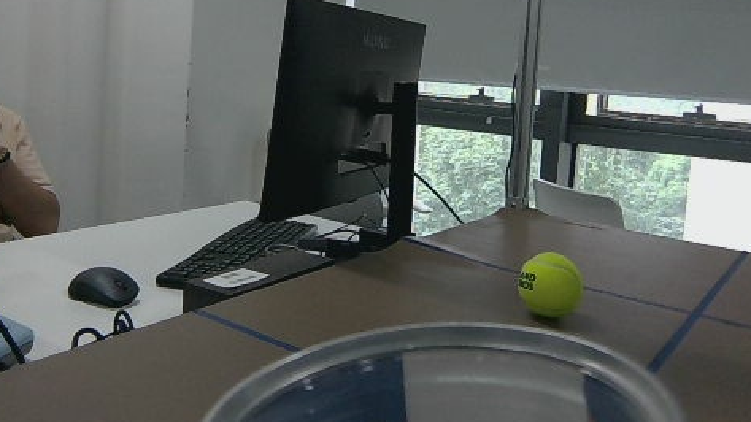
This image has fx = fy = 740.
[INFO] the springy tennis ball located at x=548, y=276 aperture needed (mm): 66
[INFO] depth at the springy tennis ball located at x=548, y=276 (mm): 782
